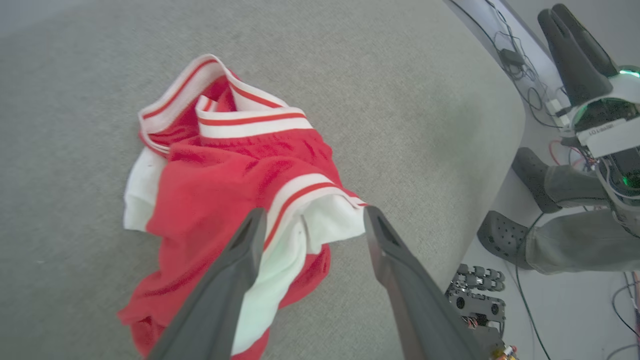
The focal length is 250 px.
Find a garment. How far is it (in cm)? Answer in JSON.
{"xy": [234, 158], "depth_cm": 13.4}
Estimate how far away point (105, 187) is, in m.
0.177
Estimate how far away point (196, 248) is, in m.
0.126
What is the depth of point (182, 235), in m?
0.124
